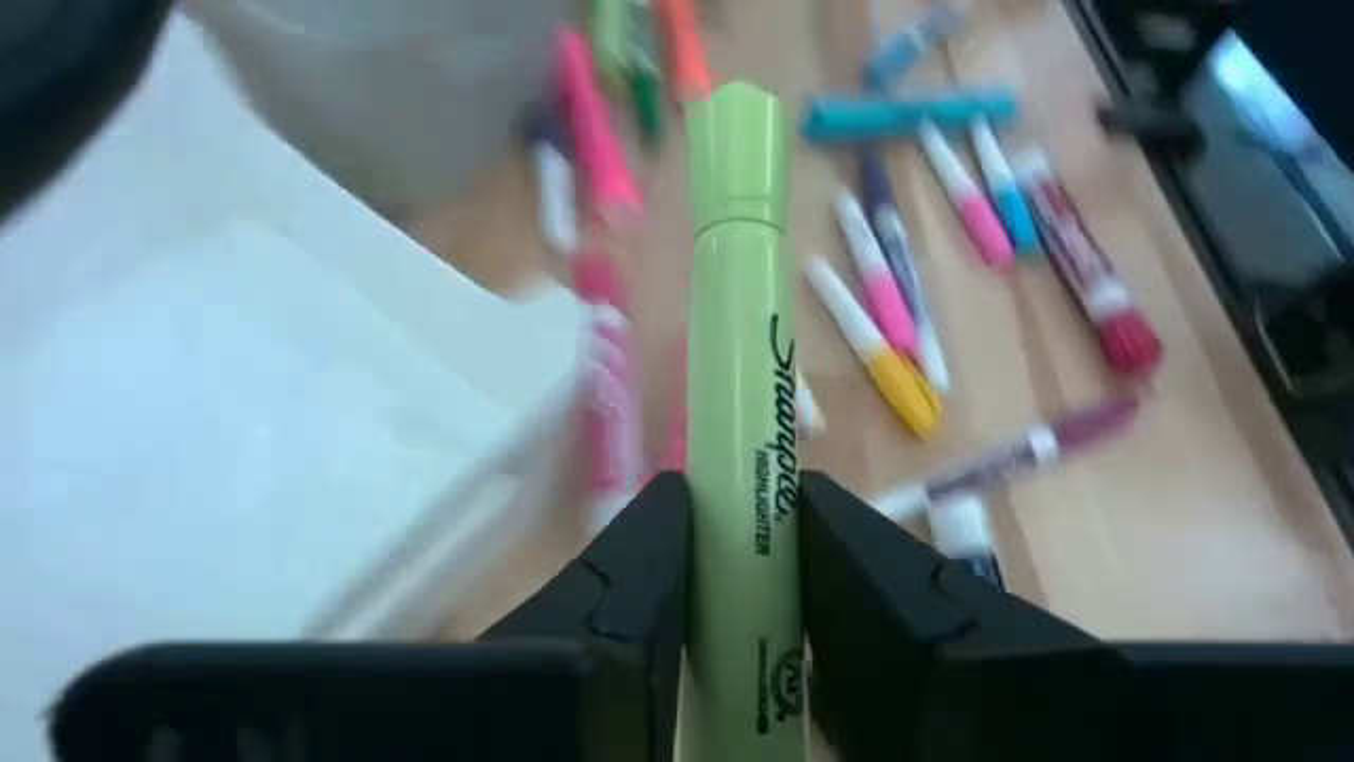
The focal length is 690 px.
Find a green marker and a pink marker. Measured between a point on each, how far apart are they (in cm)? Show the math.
Green marker: pixel (745, 636), depth ~ 8.7 cm
Pink marker: pixel (970, 202), depth ~ 31.8 cm
Offset in the image plane ~ 17.3 cm
Depth offset = 31.8 - 8.7 = 23.1 cm
Straight-line distance = sqrt(offset in the image plane**2 + depth offset**2) = sqrt(17.3**2 + 23.1**2) = 28.9 cm
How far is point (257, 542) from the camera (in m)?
0.20
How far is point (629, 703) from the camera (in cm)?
4.8
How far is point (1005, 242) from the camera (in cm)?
30.5
